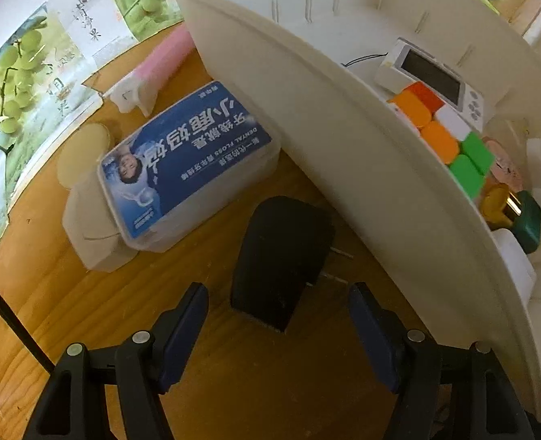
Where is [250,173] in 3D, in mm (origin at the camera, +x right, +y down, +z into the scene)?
(-10, -23, 121)

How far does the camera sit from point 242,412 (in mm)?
108

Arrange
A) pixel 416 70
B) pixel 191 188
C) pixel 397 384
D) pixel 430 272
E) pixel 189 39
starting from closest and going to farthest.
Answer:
pixel 397 384 → pixel 430 272 → pixel 191 188 → pixel 416 70 → pixel 189 39

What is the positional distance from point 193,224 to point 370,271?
0.099 m

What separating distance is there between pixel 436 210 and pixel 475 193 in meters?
0.044

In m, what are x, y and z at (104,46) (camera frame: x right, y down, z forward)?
(-0.186, -0.194, 0.179)

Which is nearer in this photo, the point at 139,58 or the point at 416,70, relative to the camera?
the point at 416,70

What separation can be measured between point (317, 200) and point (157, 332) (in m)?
0.104

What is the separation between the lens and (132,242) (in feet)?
0.332

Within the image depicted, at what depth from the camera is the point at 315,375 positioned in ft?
0.373

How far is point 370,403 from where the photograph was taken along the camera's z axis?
0.352 ft

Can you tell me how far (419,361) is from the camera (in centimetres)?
5.6

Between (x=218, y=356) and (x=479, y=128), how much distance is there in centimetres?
22.4

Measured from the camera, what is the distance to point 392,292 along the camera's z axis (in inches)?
4.87

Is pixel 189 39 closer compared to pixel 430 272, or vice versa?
pixel 430 272

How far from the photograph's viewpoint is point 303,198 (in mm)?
137

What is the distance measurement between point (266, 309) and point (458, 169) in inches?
3.92

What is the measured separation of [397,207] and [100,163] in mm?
143

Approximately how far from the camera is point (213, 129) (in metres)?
0.111

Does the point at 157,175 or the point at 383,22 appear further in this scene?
the point at 383,22

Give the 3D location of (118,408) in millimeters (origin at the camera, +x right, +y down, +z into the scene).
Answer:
(-102, 124, 106)

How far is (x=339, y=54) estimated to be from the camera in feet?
0.540

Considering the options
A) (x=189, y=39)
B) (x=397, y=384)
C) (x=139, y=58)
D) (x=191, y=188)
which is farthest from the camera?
(x=139, y=58)
